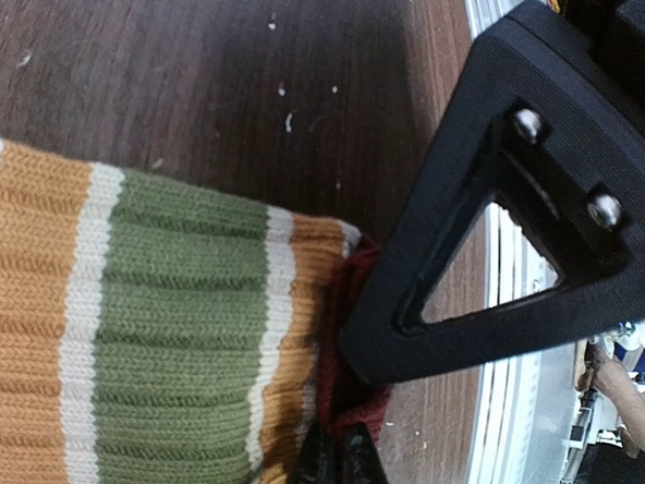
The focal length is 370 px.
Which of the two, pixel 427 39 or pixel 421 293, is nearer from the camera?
pixel 421 293

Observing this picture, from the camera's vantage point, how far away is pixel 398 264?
0.07m

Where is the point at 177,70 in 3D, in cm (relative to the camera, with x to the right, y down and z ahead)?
(-3.3, -3.8, 7.2)

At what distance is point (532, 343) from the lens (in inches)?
2.36

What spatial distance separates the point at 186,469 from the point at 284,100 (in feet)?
0.30

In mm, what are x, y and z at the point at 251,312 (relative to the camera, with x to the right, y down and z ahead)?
(-15, 15, 76)

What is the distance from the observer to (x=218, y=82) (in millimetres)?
79

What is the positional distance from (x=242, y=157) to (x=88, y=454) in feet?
0.23

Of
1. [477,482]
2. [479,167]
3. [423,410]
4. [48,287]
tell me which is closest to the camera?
[48,287]

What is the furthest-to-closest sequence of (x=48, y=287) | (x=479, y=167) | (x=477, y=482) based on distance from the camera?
(x=477, y=482), (x=479, y=167), (x=48, y=287)

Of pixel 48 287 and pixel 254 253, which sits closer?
pixel 48 287

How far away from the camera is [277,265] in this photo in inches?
3.24

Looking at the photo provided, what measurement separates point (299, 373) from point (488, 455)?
18.7cm

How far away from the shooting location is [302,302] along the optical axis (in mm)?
87

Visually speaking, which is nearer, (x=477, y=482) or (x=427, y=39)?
(x=427, y=39)

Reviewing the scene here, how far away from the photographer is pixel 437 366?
0.07 meters

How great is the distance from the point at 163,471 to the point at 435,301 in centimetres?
11.6

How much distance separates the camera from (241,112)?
0.08 m

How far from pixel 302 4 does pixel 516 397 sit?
26.2 cm

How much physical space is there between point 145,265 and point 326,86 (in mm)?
74

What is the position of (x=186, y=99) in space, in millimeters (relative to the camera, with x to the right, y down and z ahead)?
(-30, -31, 73)

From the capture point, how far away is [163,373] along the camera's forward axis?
62mm

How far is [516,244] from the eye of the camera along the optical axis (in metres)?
0.22
